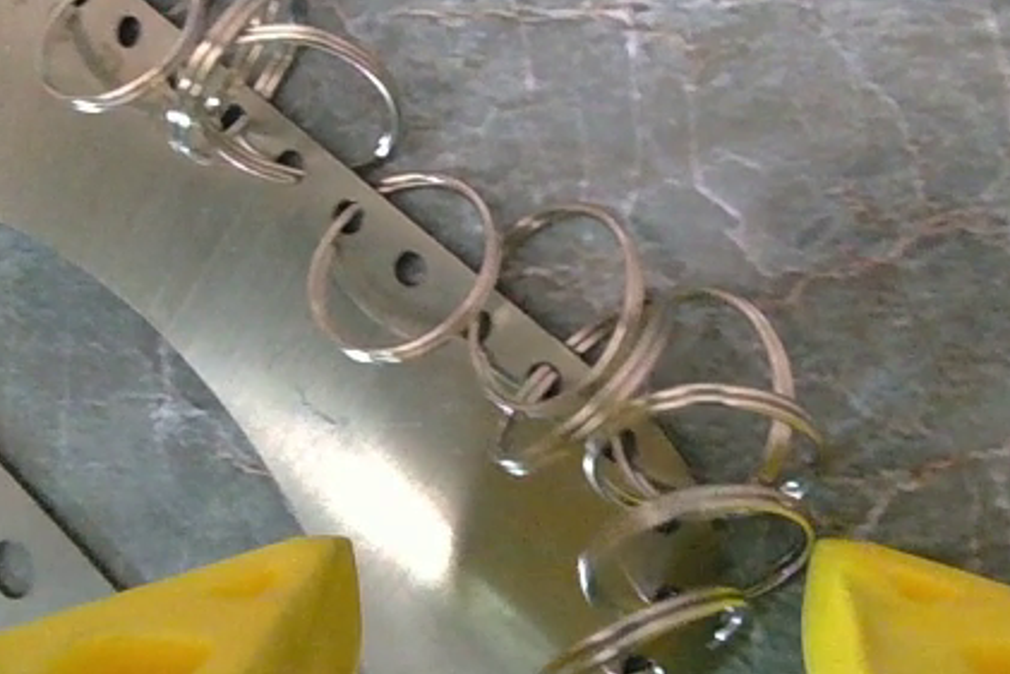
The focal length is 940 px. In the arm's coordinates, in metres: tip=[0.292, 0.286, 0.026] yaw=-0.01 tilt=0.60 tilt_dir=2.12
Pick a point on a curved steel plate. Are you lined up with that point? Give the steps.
Curved steel plate: pixel (166, 265)
Going straight down, the gripper lands at: (603, 564)
Offset right in the picture ~ -0.057 m
Offset up in the picture ~ 0.031 m
Picture right, in the arm's axes = (cos(yaw), sin(yaw)) = (cos(-0.01), sin(-0.01)) = (1.000, -0.010)
Picture up, in the arm's axes = (-sin(yaw), cos(yaw)) = (0.010, 1.000)
Move = offset right * picture right + offset up * picture up = -0.057 * (1.000, -0.010) + 0.031 * (0.010, 1.000) = (-0.057, 0.032) m
Goal = tip + move = (0.292, 0.286) + (-0.057, 0.032) = (0.235, 0.318) m
Distance to move = sqrt((-0.057)**2 + 0.032**2) = 0.065 m
Lined up (within 0.02 m)? 0.065 >= 0.02, so no
